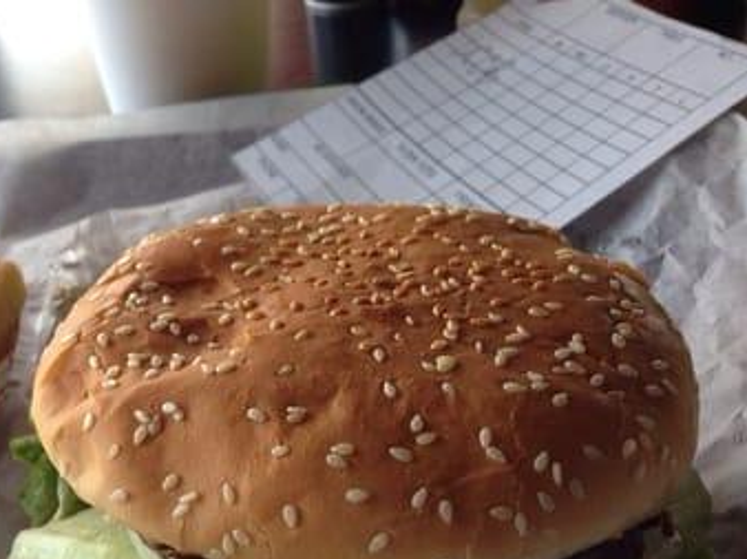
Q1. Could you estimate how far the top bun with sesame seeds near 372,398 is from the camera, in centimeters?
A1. 33.8 cm.

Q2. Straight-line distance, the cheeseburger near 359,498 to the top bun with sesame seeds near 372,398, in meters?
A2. 0.021 m.

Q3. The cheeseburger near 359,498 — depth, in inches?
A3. 12.9 in.

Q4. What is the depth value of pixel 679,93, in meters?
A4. 0.480 m.

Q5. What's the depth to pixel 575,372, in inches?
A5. 13.5 in.

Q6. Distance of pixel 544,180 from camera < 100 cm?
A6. Yes.

